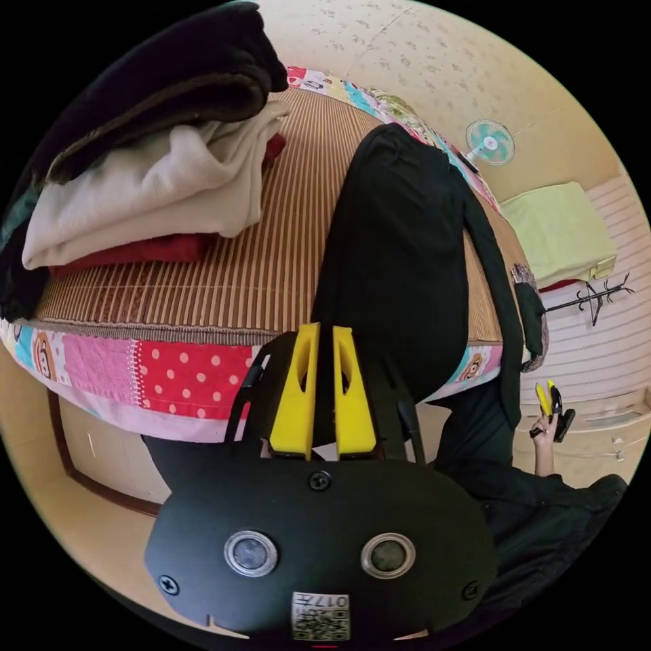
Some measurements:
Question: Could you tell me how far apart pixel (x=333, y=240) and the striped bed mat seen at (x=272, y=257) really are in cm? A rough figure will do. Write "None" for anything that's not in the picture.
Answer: 8

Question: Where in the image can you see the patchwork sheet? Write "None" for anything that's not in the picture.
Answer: (x=182, y=373)

